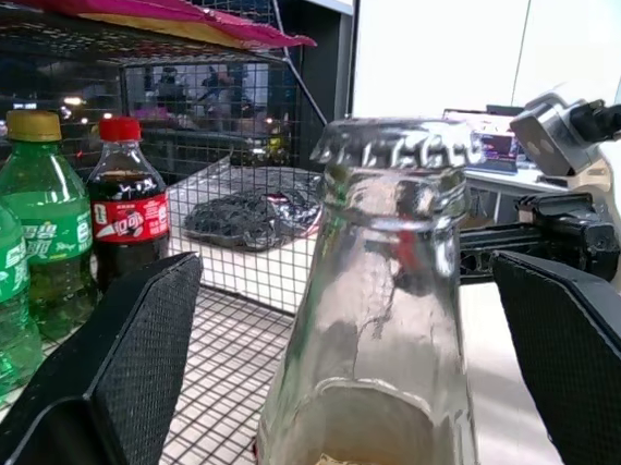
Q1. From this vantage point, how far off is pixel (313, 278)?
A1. 10.2 centimetres

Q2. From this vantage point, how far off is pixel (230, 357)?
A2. 31.0 centimetres

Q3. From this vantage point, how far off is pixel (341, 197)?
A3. 9.2 centimetres

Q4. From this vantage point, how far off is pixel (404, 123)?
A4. 8.7 centimetres

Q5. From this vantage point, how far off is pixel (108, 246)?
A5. 33.3 centimetres

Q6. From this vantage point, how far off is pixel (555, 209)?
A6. 20.1 centimetres

